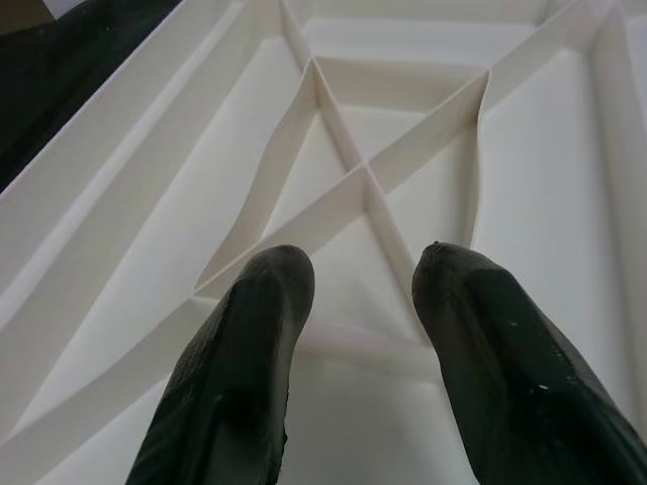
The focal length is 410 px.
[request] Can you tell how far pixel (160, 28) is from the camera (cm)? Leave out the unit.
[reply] 19.6
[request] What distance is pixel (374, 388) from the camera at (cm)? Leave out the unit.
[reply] 11.6
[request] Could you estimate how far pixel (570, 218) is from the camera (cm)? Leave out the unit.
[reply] 14.7
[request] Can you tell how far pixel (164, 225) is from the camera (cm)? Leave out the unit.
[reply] 18.0
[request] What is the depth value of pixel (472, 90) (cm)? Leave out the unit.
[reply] 16.6
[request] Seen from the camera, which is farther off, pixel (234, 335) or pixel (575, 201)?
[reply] pixel (575, 201)
